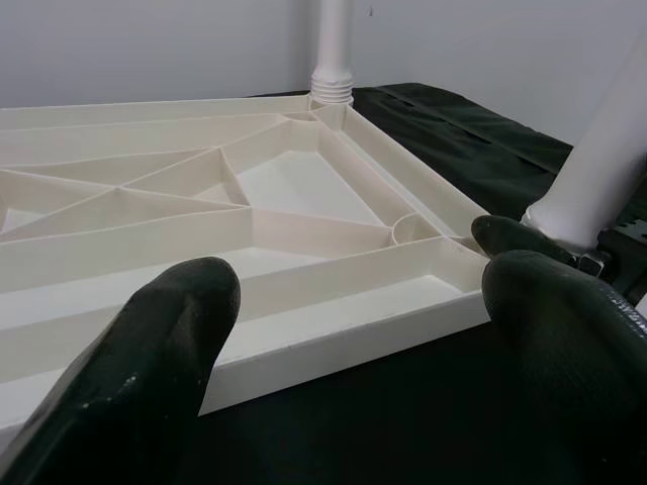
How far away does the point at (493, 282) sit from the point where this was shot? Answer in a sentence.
The depth of the point at (493, 282) is 9.7 cm.
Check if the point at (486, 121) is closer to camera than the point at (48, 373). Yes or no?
No.
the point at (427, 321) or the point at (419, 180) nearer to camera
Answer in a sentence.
The nearer to the camera, of the point at (427, 321) and the point at (419, 180), is the point at (427, 321).
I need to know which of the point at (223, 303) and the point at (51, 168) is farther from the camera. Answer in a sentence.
Ranking the point at (223, 303) and the point at (51, 168) by depth, the farther comes out as the point at (51, 168).
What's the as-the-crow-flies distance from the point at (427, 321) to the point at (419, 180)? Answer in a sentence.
The estimated distance from the point at (419, 180) to the point at (427, 321) is 16.3 cm.
